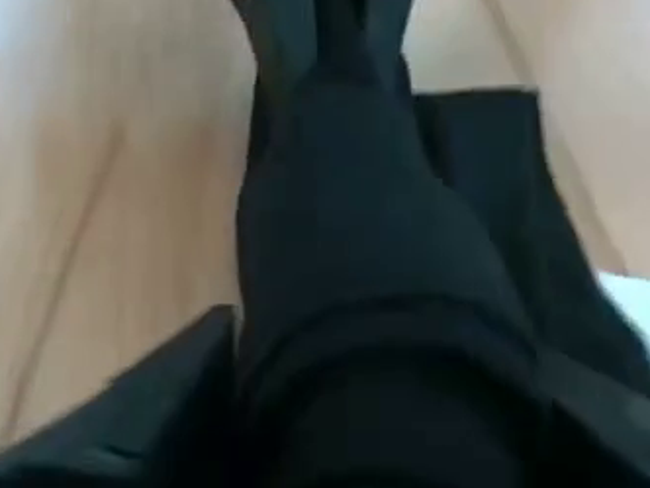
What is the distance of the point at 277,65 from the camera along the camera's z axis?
0.120 meters

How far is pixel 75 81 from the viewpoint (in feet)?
0.573

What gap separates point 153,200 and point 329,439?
0.097 meters

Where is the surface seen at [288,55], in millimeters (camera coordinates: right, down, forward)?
(-7, -35, 119)

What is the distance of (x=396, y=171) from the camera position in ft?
0.302

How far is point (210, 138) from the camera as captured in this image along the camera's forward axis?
6.56 inches

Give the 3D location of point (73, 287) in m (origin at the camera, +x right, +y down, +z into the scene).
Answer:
(-0.052, 0.009, 0.129)

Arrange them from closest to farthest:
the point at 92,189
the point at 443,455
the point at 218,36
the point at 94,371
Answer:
the point at 443,455 → the point at 94,371 → the point at 92,189 → the point at 218,36

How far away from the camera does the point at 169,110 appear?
17.2 centimetres

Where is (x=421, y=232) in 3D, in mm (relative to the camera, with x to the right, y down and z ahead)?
(12, -2, 82)

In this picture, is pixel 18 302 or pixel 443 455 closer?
pixel 443 455

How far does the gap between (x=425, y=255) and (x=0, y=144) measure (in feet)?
0.403

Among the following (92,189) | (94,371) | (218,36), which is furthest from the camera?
(218,36)

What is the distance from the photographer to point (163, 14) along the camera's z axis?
206mm

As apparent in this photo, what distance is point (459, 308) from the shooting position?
0.073 metres

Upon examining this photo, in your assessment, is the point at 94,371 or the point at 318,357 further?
the point at 94,371

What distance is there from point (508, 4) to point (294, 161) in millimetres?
183

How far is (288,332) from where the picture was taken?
7.4cm

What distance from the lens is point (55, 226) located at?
0.455 ft

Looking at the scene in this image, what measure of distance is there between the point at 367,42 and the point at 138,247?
0.065 meters

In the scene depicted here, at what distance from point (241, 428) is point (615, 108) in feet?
0.577

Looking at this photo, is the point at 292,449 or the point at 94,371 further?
the point at 94,371

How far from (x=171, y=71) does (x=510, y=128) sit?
9.9 cm
